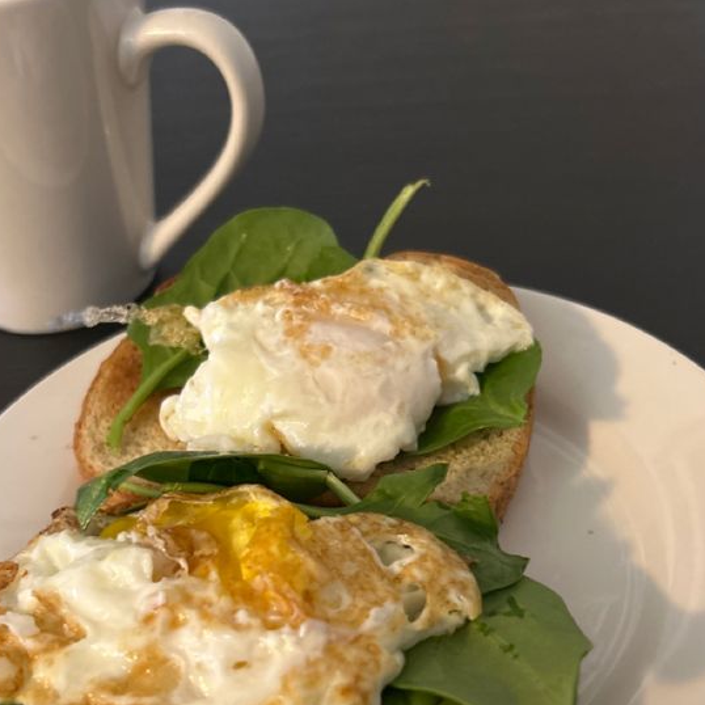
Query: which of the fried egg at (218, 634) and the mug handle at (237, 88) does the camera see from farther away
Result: mug handle
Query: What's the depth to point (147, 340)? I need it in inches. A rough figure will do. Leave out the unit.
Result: 16
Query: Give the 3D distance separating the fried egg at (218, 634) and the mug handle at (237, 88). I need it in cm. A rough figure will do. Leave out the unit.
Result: 17
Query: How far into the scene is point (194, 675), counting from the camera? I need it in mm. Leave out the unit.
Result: 307
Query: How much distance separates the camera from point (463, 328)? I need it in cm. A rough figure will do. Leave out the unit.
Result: 40
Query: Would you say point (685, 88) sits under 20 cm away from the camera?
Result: no
